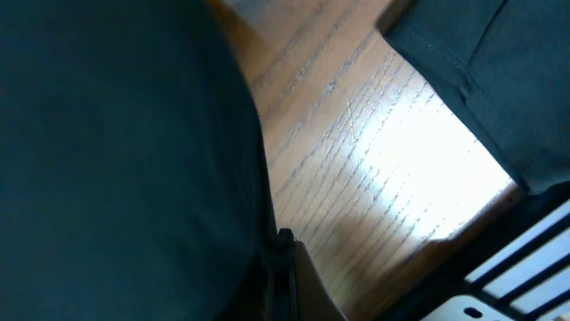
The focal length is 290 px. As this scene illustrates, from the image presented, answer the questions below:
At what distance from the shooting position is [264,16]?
0.474 feet

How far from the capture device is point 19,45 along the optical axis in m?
0.160

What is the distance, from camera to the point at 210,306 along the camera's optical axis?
0.718 feet

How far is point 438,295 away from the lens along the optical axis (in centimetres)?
18.5

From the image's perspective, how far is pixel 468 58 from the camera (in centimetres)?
12.9

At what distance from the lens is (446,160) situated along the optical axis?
160 millimetres

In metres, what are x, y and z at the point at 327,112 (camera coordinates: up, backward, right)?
(0.026, -0.160, 0.025)

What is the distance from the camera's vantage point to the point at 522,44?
0.127m

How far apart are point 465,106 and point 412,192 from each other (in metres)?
0.056

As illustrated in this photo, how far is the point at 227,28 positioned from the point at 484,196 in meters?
0.171

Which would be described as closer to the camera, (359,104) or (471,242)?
(359,104)

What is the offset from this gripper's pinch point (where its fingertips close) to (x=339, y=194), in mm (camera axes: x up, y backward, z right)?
(13, -86, 36)

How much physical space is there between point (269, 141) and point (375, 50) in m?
0.076

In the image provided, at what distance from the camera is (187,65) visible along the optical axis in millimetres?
154

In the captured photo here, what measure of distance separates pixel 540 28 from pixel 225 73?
14.5 centimetres

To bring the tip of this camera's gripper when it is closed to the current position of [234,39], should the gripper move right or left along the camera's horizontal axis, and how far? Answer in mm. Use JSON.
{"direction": "left", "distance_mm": 25}

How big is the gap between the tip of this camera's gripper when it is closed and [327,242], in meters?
0.111

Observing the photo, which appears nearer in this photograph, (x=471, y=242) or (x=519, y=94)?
(x=519, y=94)

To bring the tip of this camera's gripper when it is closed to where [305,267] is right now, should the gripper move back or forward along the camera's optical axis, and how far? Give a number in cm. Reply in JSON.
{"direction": "back", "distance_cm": 1.9}

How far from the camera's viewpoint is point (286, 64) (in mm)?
153

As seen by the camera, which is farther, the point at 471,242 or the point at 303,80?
the point at 471,242

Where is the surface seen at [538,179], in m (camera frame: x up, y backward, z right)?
(-0.010, -0.144, 0.129)

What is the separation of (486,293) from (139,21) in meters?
0.241

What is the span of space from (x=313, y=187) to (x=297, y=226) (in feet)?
0.109

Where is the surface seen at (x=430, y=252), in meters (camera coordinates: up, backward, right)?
(-0.061, -0.188, 0.097)
